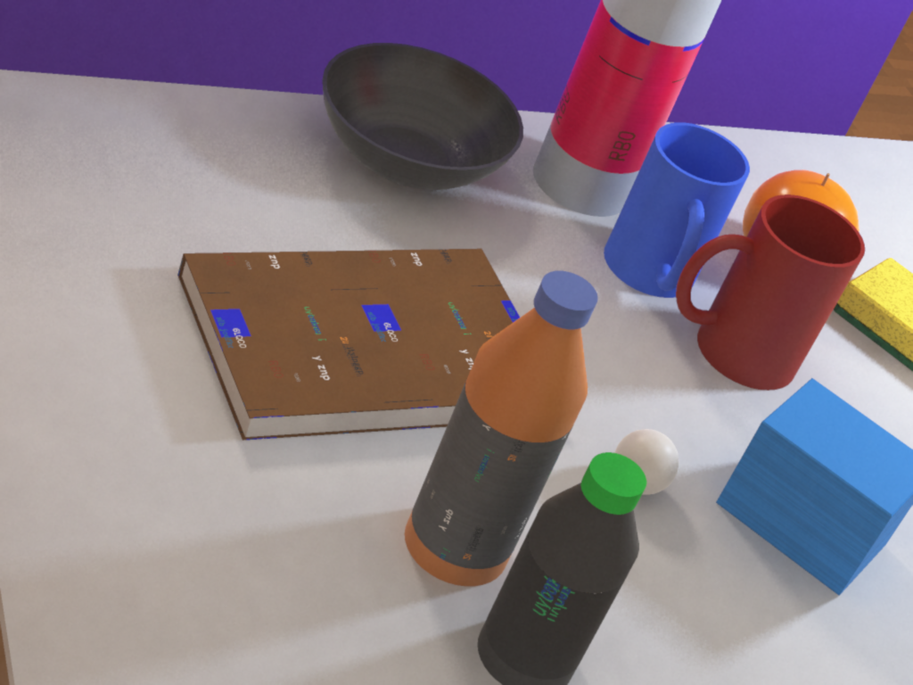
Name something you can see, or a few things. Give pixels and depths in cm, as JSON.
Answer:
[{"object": "bottle", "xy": [564, 577], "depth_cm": 92.0}]

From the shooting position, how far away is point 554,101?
165.4cm

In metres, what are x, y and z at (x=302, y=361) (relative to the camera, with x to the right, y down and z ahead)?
(-0.092, 0.011, 1.092)

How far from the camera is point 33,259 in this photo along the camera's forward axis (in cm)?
111.7

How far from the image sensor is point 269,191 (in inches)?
48.75

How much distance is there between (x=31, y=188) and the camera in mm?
1165

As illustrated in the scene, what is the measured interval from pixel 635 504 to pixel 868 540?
23.3 cm

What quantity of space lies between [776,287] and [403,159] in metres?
0.261

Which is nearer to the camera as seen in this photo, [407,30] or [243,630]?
[243,630]

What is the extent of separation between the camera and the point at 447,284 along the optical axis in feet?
3.901

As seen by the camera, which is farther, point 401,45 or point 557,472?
point 401,45

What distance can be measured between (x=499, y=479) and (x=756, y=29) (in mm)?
821

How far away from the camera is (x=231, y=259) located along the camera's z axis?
1143 millimetres

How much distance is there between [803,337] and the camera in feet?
3.977

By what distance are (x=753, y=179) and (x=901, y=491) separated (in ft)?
1.365

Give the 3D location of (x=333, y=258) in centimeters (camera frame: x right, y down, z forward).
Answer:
(-7.9, -5.4, 117.4)

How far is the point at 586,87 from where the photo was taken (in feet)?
4.195

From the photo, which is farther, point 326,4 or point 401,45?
point 326,4
